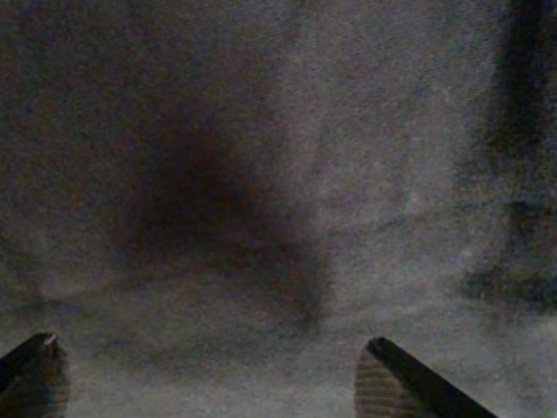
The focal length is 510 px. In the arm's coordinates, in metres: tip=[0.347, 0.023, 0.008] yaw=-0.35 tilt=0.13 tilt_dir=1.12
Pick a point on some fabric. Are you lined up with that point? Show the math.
Fabric: pixel (232, 133)
Going straight down, the gripper lands at: (209, 311)
Offset right in the picture ≈ 0.005 m
Offset up in the picture ≈ 0.040 m
Picture right, in the arm's axes = (cos(yaw), sin(yaw)) = (cos(-0.35), sin(-0.35)) = (0.939, -0.343)
Picture up, in the arm's axes = (-sin(yaw), cos(yaw)) = (0.343, 0.939)
Move = offset right × picture right + offset up × picture up = 0.005 × (0.939, -0.343) + 0.040 × (0.343, 0.939) = (0.018, 0.036) m
Target = tip + move = (0.347, 0.023) + (0.018, 0.036) = (0.365, 0.059) m
Length of the move = √(0.018² + 0.036²) = 0.040 m
Lined up (within 0.02 m)? 0.040 ≥ 0.02, so no
